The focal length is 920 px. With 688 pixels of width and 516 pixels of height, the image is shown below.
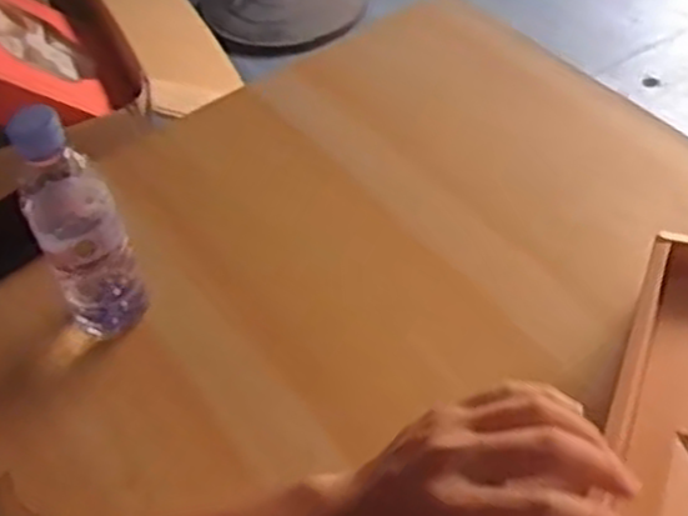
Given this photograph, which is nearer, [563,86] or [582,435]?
[582,435]

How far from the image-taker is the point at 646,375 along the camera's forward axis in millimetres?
569

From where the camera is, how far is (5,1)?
1.465 meters

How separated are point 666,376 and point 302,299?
1.246 feet

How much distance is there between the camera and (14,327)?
0.681 meters

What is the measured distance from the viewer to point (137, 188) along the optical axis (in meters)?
0.808

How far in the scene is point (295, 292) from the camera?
85.9 cm

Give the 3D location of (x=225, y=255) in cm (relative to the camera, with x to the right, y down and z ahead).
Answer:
(-10.9, -0.2, 84.2)

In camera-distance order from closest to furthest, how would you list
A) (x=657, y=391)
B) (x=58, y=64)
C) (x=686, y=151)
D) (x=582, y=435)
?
(x=582, y=435), (x=657, y=391), (x=686, y=151), (x=58, y=64)

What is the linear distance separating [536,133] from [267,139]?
24.0cm

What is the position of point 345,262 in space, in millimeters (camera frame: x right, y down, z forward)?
(1, 5, 858)

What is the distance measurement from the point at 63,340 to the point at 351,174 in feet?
1.003

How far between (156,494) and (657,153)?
19.35 inches

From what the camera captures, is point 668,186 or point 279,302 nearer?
point 668,186

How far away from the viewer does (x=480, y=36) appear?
0.812 m

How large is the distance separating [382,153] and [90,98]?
2.565ft

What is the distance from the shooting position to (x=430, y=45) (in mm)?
815

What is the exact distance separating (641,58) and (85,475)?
185.9 cm

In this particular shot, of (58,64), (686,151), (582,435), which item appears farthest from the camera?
(58,64)

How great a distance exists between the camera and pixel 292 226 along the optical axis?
0.852 m

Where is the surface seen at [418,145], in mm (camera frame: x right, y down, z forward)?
(68, -103, 839)

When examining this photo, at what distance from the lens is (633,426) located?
21.26 inches
